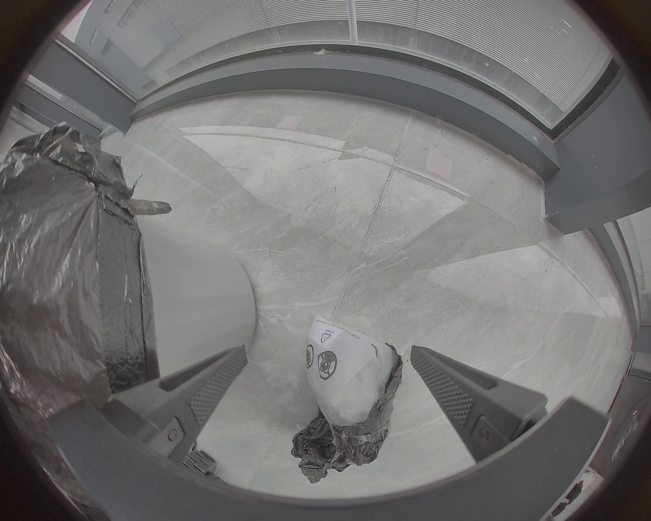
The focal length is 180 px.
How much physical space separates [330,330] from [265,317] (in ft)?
0.292

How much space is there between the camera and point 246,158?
23.1 cm

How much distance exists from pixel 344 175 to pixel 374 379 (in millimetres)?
215

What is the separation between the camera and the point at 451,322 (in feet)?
0.566

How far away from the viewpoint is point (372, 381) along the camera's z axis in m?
0.115

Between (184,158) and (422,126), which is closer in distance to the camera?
(422,126)

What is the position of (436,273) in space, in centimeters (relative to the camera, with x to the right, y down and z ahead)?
(12.8, 1.3, 18.1)

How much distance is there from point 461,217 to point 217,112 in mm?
468

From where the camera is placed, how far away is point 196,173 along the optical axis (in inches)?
9.72

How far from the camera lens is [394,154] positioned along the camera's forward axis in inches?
7.70

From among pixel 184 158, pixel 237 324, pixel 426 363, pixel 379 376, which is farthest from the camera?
pixel 184 158

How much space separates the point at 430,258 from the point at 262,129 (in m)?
0.305

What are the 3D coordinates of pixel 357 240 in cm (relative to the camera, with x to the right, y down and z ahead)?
(3.8, -2.4, 19.8)

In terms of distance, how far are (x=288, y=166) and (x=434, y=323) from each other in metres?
0.267

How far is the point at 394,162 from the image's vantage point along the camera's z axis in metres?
0.195

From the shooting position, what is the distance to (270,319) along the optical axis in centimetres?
20.7

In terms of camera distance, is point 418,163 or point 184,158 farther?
point 184,158

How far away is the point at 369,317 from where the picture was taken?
0.189 metres

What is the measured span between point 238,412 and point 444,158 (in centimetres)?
46.1

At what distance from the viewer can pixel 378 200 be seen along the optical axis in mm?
197

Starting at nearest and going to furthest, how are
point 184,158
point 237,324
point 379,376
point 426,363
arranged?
1. point 426,363
2. point 379,376
3. point 237,324
4. point 184,158

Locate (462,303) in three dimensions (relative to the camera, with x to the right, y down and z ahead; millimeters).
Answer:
(162, 49, 172)
